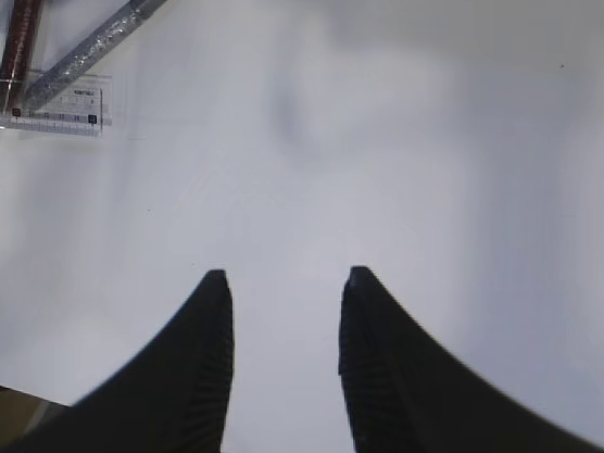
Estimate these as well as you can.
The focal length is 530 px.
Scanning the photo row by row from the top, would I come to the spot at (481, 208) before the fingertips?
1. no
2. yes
2
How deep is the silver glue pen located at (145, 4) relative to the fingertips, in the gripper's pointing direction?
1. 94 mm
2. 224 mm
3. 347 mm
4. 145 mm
2
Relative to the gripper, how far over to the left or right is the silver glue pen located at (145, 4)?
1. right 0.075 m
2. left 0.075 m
2
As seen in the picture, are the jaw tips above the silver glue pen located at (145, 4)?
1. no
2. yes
1
